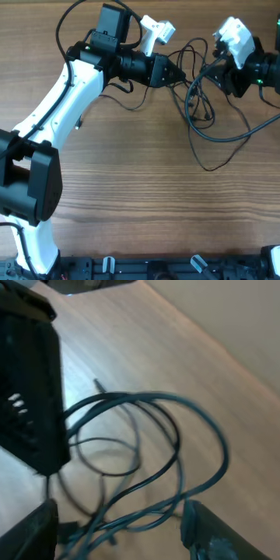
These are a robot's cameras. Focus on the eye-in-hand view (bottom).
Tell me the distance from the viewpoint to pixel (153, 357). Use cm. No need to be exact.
Pixel (153, 357) sits about 45cm away.
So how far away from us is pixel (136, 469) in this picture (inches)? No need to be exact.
14in.
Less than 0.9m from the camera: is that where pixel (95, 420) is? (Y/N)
Y
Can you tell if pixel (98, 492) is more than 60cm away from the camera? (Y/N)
N
